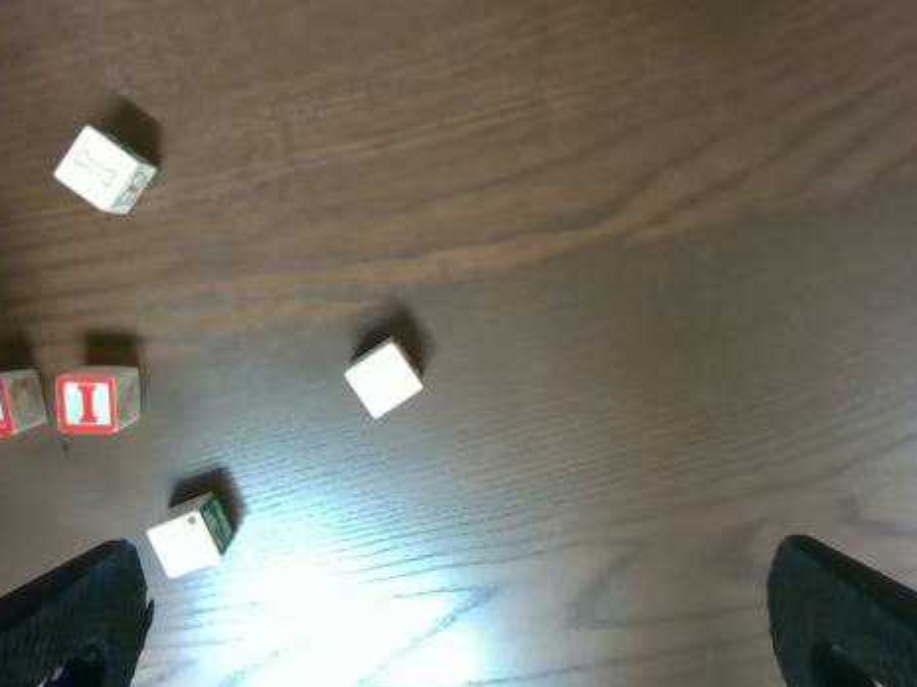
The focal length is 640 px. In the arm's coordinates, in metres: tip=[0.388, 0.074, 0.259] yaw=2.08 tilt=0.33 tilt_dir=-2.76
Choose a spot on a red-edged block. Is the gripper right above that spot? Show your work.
Red-edged block: pixel (99, 391)
Spot straight below the gripper: (427, 368)
Gap right in the picture: about -0.168 m
Gap up in the picture: about -0.009 m
Picture right, in the arm's axes = (cos(yaw), sin(yaw)) = (cos(2.08), sin(2.08)) = (-0.487, 0.873)
Picture up, in the arm's axes = (-sin(yaw), cos(yaw)) = (-0.873, -0.487)
Move = gap right * picture right + gap up * picture up = -0.168 * (-0.487, 0.873) + (-0.009) * (-0.873, -0.487) = (0.090, -0.142) m
New position = tip + move = (0.388, 0.074) + (0.090, -0.142) = (0.478, -0.068) m
Length of the move = sqrt(0.090^2 + (-0.142)^2) = 0.168 m
Lined up (within 0.02 m)? 0.168 >= 0.02, so no
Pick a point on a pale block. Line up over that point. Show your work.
Pale block: pixel (384, 378)
Spot straight below the gripper: (427, 368)
Gap right in the picture: about -0.023 m
Gap up in the picture: about -0.002 m
Picture right, in the arm's axes = (cos(yaw), sin(yaw)) = (cos(2.08), sin(2.08)) = (-0.487, 0.873)
Picture up, in the arm's axes = (-sin(yaw), cos(yaw)) = (-0.873, -0.487)
Move = gap right * picture right + gap up * picture up = -0.023 * (-0.487, 0.873) + (-0.002) * (-0.873, -0.487) = (0.013, -0.019) m
New position = tip + move = (0.388, 0.074) + (0.013, -0.019) = (0.401, 0.055) m
Length of the move = sqrt(0.013^2 + (-0.019)^2) = 0.023 m
Lined up already (within 0.02 m)? 0.023 >= 0.02, so no
